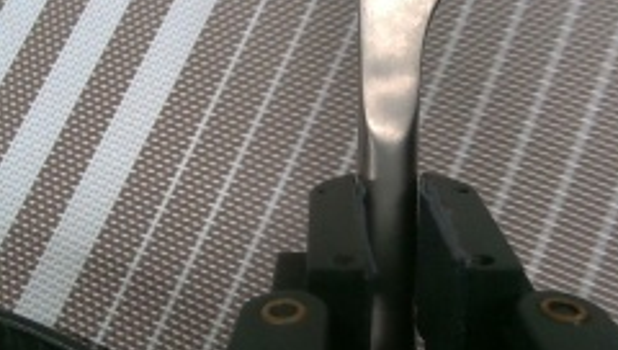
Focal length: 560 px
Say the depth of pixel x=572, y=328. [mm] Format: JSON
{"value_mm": 65}

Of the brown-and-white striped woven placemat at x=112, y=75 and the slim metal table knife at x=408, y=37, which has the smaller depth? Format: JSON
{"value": "slim metal table knife"}

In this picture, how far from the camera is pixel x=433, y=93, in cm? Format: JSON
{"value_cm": 14.1}

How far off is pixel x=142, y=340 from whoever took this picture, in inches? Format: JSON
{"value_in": 5.3}

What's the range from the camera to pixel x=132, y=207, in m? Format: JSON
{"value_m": 0.142}

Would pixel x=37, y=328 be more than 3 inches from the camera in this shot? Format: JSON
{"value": true}

